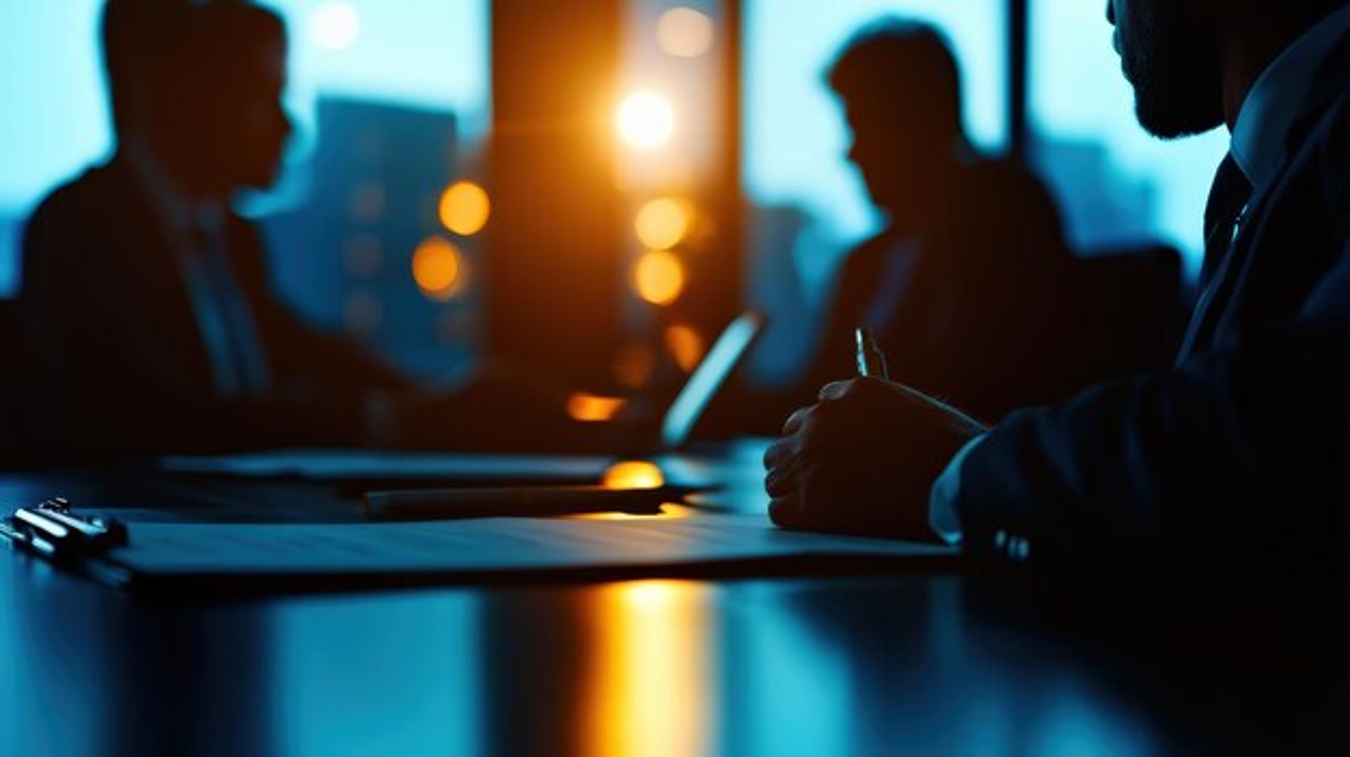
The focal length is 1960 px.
Estimate how far from the lens the point at <1159, 111> is. In inches, please. No need to be exact. Number only.
40

The white paper document at pixel <490, 548> and the pen on table at pixel <514, 501>: which is further from the camera?
pen on table

Distance of the white paper document at pixel <490, 548> relative to the pen on table at pixel <514, 501> in inches? No need to be exact. Number only.
6

Estimate the true distance between the shirt cuff at pixel <949, 497> and the point at <1195, 458>. In inches, please. No need to be exact. Number only.
4

what's the real distance the point at <1346, 158> to the point at <1042, 553>
In inches, please. No need to be exact. Number only.
8

So how far away from us is the point at <1042, 553> in this picture in inches? No need to be exact. Number only.
26

Depth of the shirt cuff at pixel <949, 497> from the viewer in inches? No need to be exact. Number only.
28

